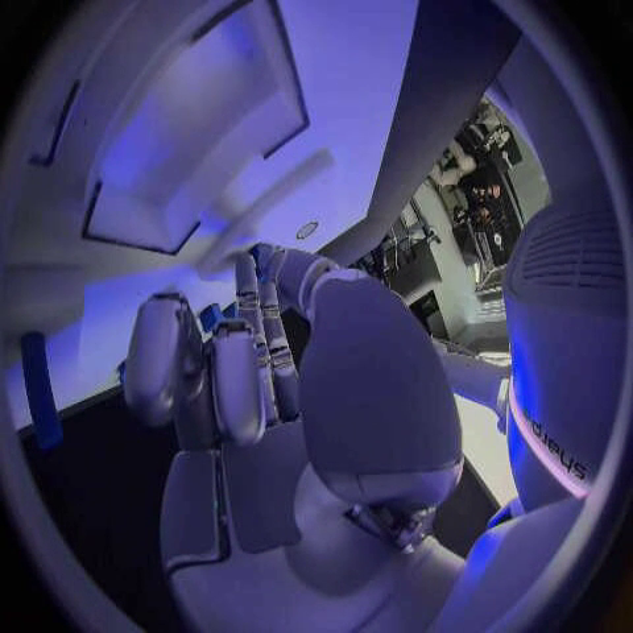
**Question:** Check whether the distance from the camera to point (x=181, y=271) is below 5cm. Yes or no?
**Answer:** No.

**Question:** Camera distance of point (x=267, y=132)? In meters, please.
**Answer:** Approx. 0.045m.

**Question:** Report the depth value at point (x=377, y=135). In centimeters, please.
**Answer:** Approx. 9.3cm.

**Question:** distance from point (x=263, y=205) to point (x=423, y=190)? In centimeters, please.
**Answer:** Approx. 330.4cm.

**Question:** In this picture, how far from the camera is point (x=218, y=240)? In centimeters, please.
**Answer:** Approx. 9.9cm.

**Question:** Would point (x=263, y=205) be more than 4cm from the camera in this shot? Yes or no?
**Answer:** Yes.

